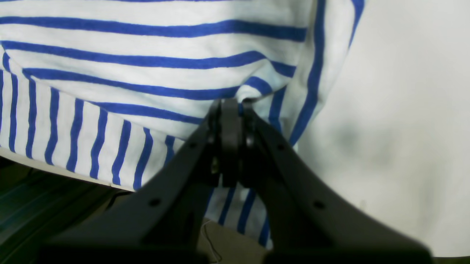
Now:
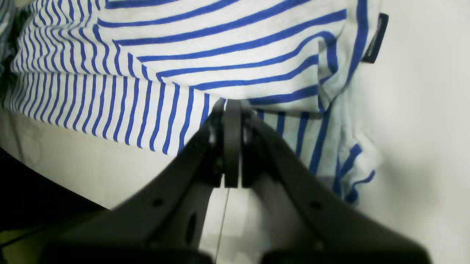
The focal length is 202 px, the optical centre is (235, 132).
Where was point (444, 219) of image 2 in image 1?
[328, 115]
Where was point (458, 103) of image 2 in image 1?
out of view
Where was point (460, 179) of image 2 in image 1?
[345, 76]
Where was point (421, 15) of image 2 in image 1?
out of view
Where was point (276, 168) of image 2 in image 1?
on the gripper
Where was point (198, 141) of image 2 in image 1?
on the gripper
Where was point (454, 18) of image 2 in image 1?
out of view
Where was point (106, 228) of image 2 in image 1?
on the gripper
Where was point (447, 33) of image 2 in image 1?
out of view
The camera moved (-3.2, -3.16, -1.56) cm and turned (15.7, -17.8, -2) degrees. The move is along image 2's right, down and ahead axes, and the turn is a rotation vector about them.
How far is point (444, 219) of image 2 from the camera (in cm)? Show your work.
In image 1: (328, 115)
Lens distortion: small
Corrected for the turn = (328, 115) rotated by (-15.7, 17.8, 2) degrees = (423, 179)
Shift in y = 179 − 219 = -40 px
Pixels from centre = 179 − 132 = 47 px
Depth = (focal length × move down − pixels from centre × move ahead) ÷ shift = (202 × (-3.16) − 47 × (-1.56)) ÷ (-40) = (-638.32 − (-73.32)) ÷ (-40) = -565 ÷ (-40) = 14.1 cm
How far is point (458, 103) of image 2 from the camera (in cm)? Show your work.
In image 1: out of view, so can't triangulate
Depth by eye ≈ 12.9 cm
